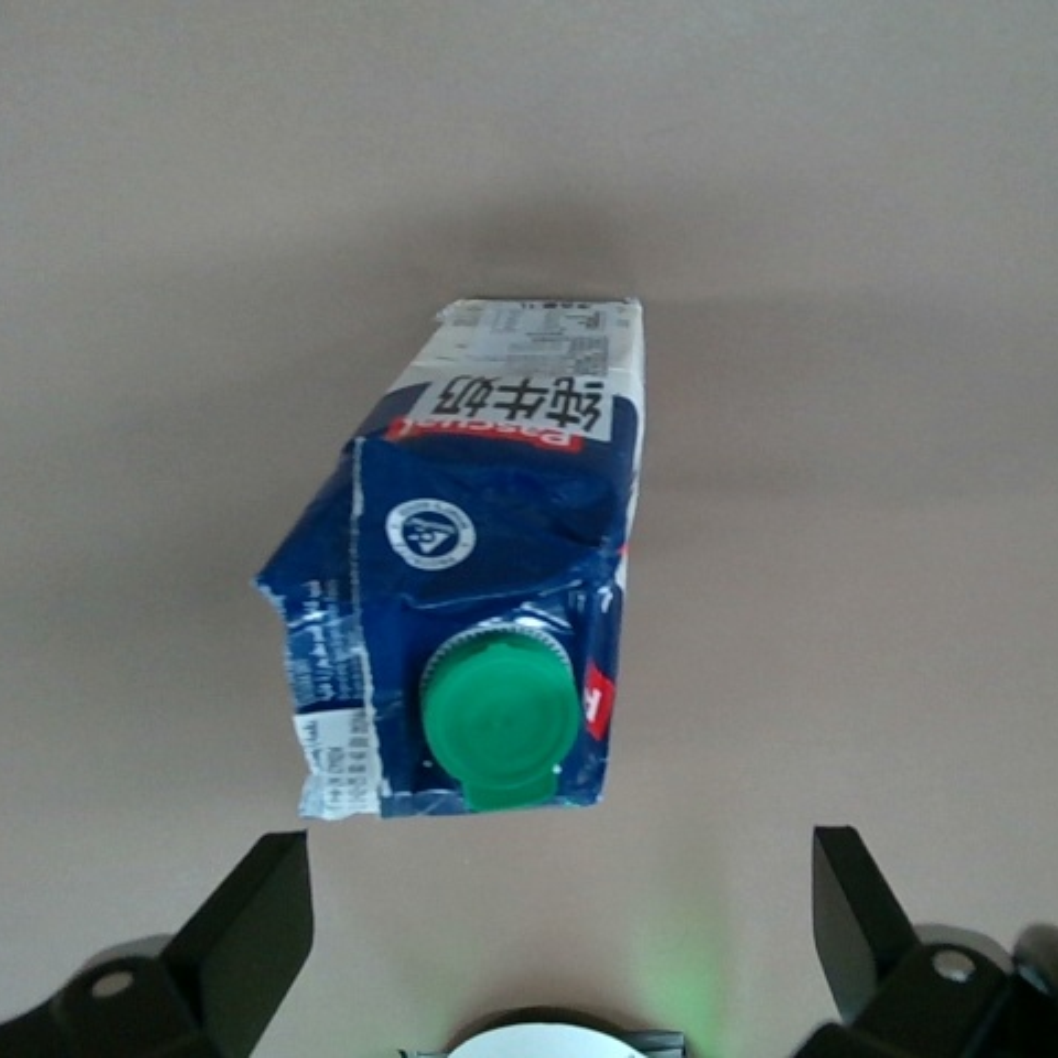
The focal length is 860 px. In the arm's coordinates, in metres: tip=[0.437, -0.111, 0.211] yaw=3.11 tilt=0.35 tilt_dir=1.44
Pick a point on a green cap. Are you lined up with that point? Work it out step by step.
Green cap: at (503, 715)
Going straight down, the gripper lands at: (570, 761)
Error right in the image ≈ -0.012 m
Error up in the image ≈ 0.020 m
Image right, in the arm's axes = (cos(yaw), sin(yaw)) = (cos(3.11), sin(3.11)) = (-1.000, 0.032)
Image up, in the arm's axes = (-sin(yaw), cos(yaw)) = (-0.032, -1.000)
Move = error right * image right + error up * image up = -0.012 * (-1.000, 0.032) + 0.020 * (-0.032, -1.000) = (0.011, -0.020) m
Target = tip + move = (0.437, -0.111) + (0.011, -0.020) = (0.448, -0.131) m
Length of the move = sqrt(0.011^2 + (-0.020)^2) = 0.023 m
Lined up (within 0.02 m)? 0.023 >= 0.02, so no
